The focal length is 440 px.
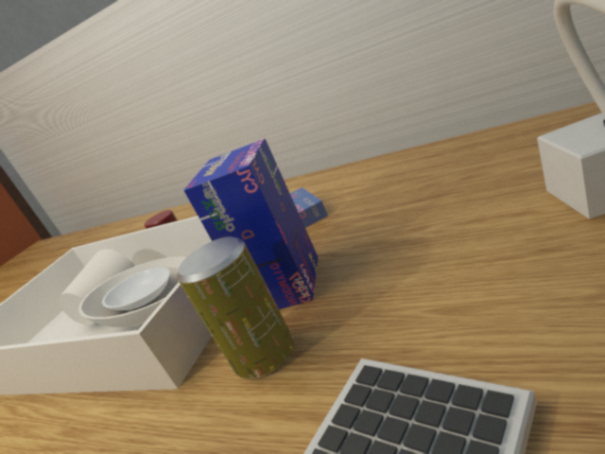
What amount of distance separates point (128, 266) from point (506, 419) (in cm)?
54.9

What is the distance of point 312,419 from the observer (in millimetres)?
347

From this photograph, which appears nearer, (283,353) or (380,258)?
(283,353)

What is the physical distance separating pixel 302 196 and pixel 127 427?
0.41 meters

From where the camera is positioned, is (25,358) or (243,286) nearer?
(243,286)

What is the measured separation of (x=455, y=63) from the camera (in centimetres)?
77.2

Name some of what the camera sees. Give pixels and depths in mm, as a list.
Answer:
- can (236, 307): 378 mm
- bowl (137, 289): 635 mm
- box (257, 218): 448 mm

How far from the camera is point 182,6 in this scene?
88.6cm

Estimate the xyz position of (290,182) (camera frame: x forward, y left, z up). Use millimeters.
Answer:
(885, 24, 89)

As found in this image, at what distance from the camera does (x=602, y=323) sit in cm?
32.0

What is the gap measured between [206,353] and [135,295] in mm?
194

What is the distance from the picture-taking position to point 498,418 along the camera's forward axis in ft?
0.89

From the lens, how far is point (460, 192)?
0.57 meters

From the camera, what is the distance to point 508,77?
754 mm

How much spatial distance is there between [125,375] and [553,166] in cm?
49.5

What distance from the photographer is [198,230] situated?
2.214ft

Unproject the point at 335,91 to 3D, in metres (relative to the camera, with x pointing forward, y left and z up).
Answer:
(0.871, -0.064, 0.266)

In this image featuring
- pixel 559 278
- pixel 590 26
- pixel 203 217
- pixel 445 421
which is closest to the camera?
pixel 445 421
